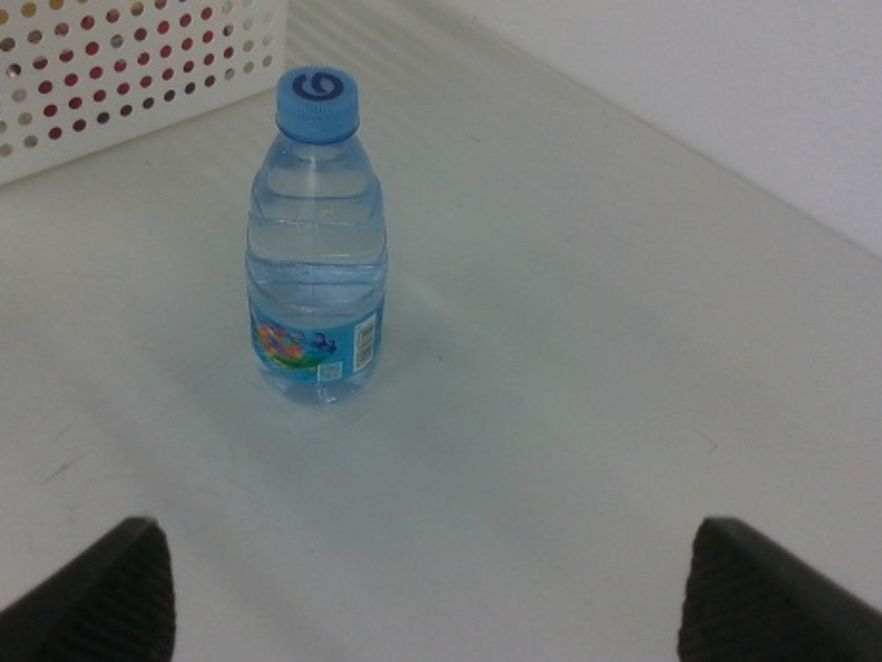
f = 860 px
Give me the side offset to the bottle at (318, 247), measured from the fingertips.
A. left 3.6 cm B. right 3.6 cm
A
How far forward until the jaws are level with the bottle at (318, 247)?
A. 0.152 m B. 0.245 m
B
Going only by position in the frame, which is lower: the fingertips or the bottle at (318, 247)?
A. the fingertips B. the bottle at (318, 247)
A
